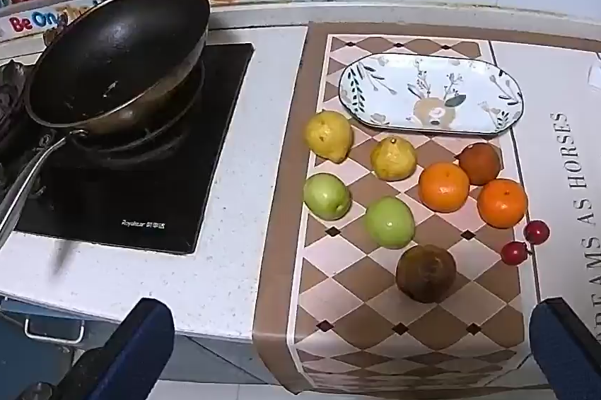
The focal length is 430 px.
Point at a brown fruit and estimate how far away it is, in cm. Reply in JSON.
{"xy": [426, 274], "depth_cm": 44.0}
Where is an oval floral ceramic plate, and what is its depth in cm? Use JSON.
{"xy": [430, 94], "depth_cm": 64.6}
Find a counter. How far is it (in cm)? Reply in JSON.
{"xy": [235, 302], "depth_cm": 47.7}
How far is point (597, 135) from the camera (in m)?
0.60
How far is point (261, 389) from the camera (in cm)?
110.5
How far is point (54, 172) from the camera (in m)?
0.59
